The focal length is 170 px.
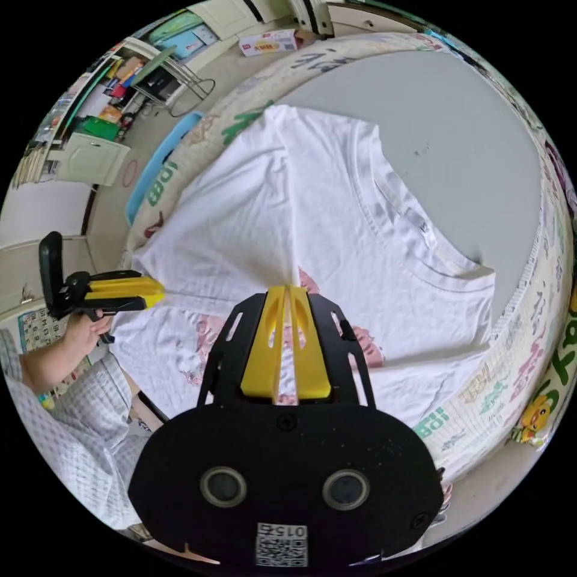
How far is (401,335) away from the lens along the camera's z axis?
0.23 metres

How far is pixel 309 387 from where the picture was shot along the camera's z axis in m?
0.06

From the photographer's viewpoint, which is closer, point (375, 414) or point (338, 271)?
point (375, 414)

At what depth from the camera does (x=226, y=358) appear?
7.1 centimetres

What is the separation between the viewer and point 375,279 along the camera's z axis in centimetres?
22.1

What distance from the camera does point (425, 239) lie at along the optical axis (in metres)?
0.18

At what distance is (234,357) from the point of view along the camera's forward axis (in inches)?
2.82

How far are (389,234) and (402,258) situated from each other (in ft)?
0.12

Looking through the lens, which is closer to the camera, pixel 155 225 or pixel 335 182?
pixel 335 182

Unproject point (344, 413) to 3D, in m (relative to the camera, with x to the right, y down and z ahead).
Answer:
(0.018, 0.040, 0.047)

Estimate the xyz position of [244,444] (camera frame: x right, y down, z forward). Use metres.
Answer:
(-0.014, 0.045, 0.038)

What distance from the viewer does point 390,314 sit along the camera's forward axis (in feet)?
0.75

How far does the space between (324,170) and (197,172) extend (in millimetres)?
244

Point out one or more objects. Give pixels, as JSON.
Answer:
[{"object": "bed", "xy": [456, 120]}, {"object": "wall calendar", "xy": [35, 328]}]

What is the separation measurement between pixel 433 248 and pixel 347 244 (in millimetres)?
130

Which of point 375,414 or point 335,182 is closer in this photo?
point 375,414

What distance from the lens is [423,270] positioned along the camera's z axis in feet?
0.65

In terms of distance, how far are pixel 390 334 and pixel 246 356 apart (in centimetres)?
24.4
